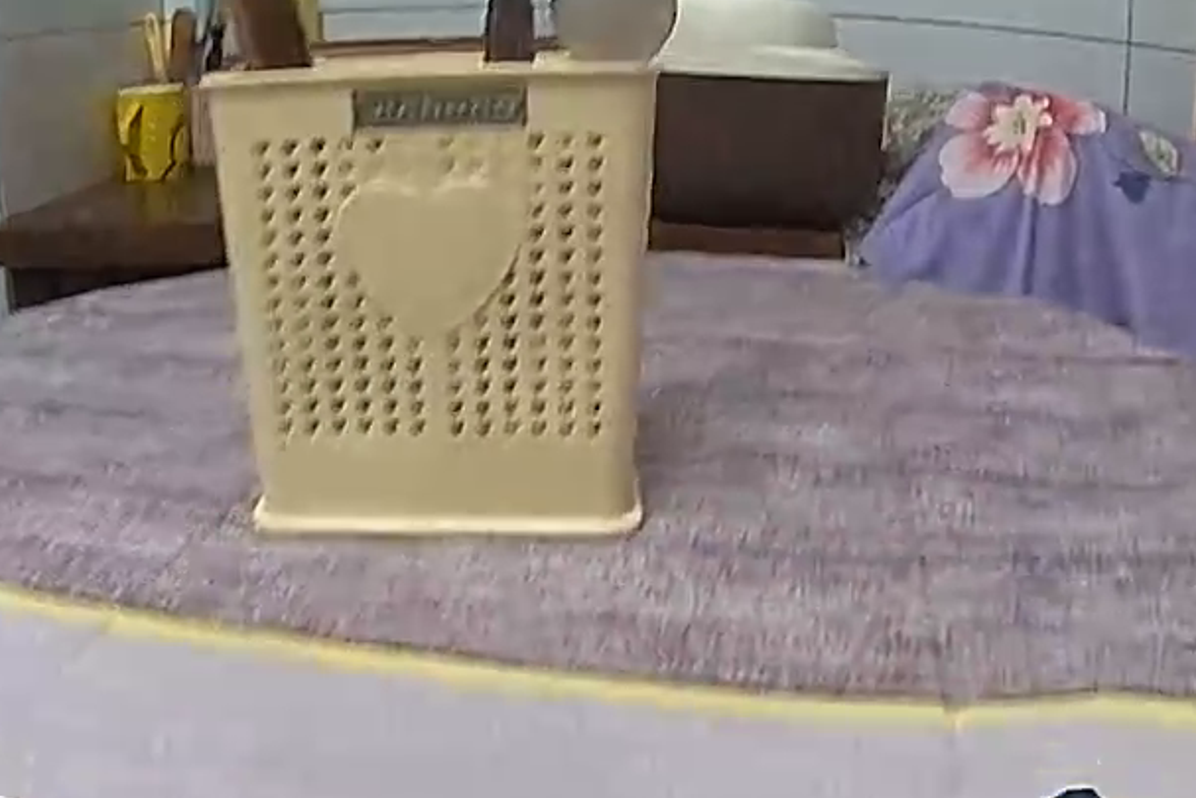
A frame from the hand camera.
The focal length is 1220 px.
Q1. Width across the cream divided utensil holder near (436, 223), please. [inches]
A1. 5.1 in

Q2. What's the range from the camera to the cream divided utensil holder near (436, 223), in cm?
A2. I'd estimate 36.6 cm.

